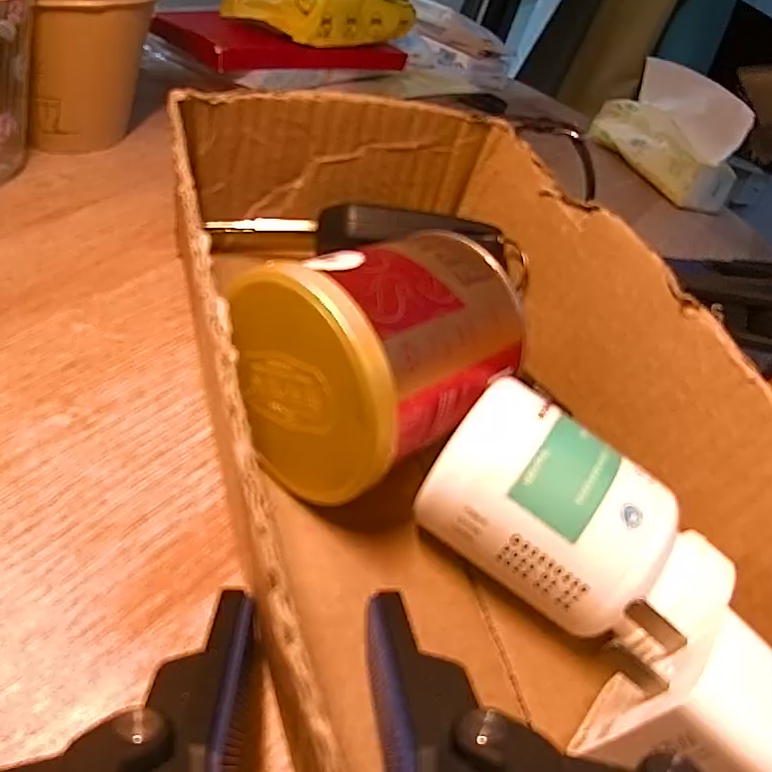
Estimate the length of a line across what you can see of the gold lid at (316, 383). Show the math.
True span ~ 5.4 cm
Edge pixels: (288, 262), (345, 501)
Span in pixels = sqrt((345 - 288)**2 + (501 - 262)**2) = 246 px
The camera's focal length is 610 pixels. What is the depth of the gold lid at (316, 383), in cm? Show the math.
Depth = focal length * true span / span in pixels = 610 * 5.4 / 246 = 13.4 cm
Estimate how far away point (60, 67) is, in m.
0.222
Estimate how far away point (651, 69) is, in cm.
41.3
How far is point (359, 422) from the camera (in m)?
0.123
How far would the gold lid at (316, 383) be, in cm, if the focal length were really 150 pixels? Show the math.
Depth = focal length * true span / span in pixels = 150 * 5.4 / 246 = 3.3 cm
